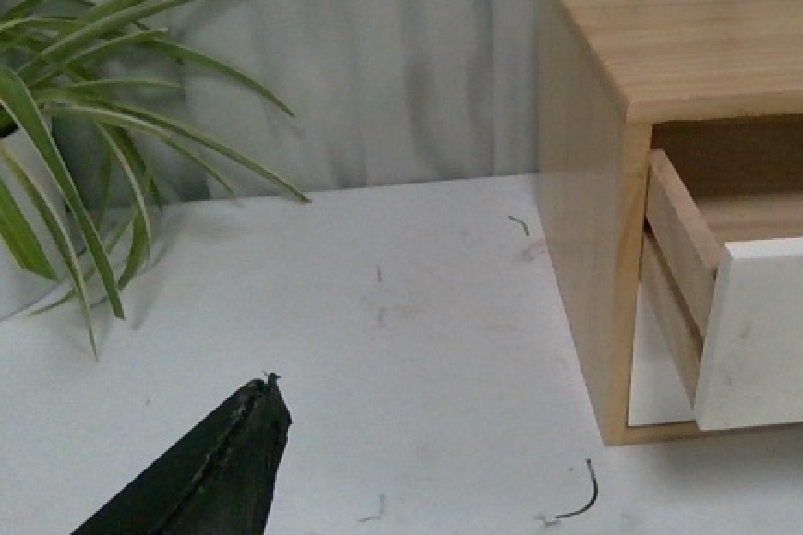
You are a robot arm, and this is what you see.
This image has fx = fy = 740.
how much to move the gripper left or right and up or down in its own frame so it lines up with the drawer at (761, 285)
3 inches to the right; 3 inches down.
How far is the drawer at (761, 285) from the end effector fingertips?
6 inches.
